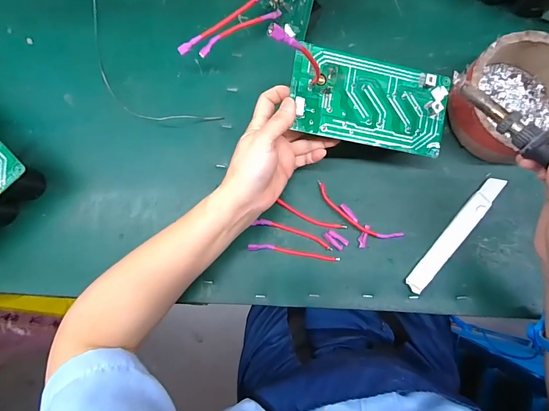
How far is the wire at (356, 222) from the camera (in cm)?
36.2
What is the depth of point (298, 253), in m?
0.350
